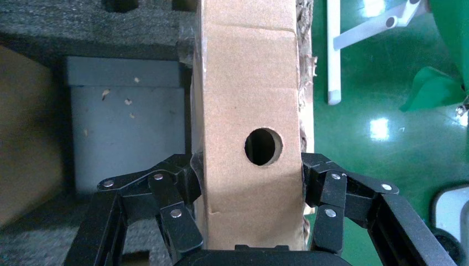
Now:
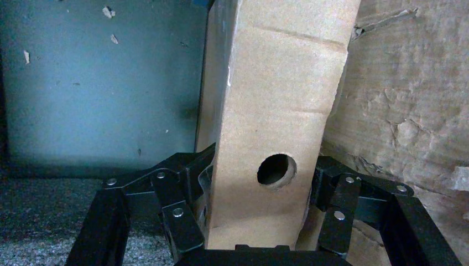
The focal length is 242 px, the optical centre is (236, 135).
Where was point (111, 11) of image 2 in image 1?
[129, 101]
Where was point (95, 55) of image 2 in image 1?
[121, 125]
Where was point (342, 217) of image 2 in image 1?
on the gripper
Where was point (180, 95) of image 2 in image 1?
[172, 141]
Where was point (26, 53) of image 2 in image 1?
[85, 130]
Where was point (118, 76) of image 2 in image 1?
[135, 135]
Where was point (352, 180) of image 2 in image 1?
on the gripper
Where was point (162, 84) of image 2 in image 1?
[161, 136]
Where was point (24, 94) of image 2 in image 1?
[85, 152]
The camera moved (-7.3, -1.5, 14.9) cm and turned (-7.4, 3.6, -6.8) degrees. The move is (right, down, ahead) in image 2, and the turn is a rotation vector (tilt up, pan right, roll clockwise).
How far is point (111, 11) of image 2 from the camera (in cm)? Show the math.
Match in image 1: (129, 101)
Lens distortion: small
Corrected for the turn = (129, 101) rotated by (7.4, -3.6, 6.8) degrees = (114, 53)
Parallax in y = 53 − 11 = 42 px
Pixels from centre = 53 − 135 = -82 px
Depth = (focal length × move down − pixels from centre × move ahead) ÷ parallax = (242 × (-1.5) − (-82) × 14.9) ÷ 42 = (-363 − (-1221.8)) ÷ 42 = 858.8 ÷ 42 = 20.4 cm
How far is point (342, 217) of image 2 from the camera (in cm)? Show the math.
Match in image 1: it moves with the camera, so can't triangulate
Depth ≈ 8.7 cm
